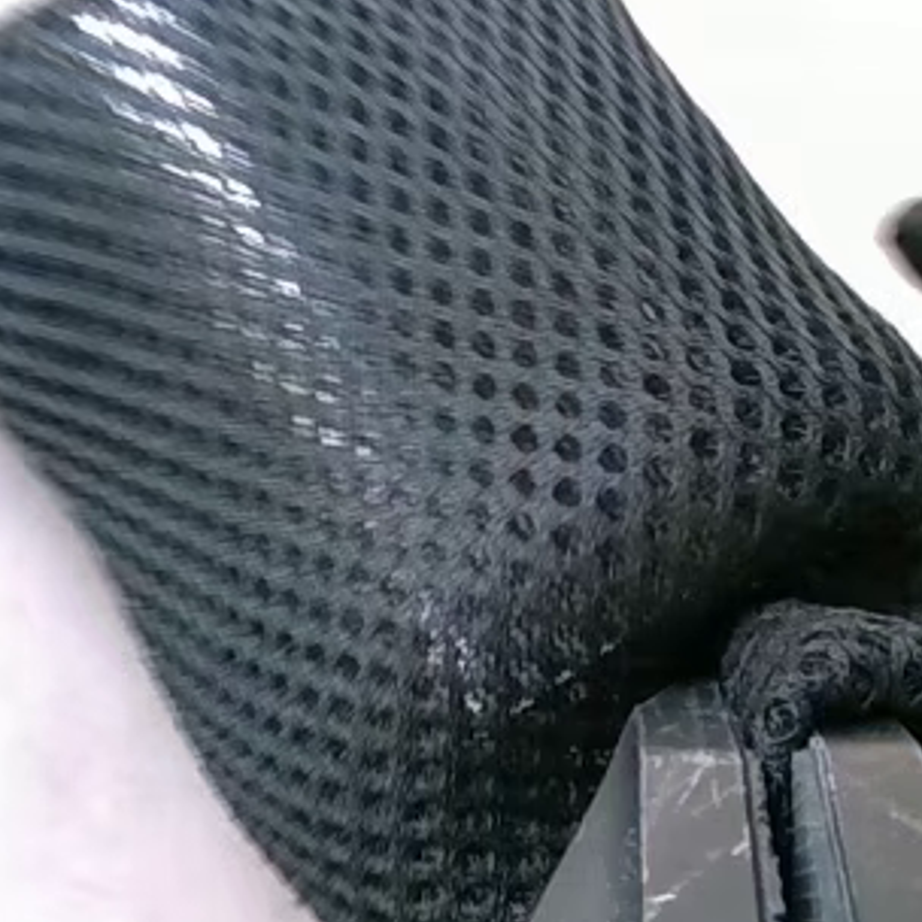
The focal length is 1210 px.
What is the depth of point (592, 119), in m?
0.125
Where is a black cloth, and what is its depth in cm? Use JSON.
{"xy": [441, 392], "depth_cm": 10.9}
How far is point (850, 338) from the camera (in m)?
0.113
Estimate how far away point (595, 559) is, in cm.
9.7
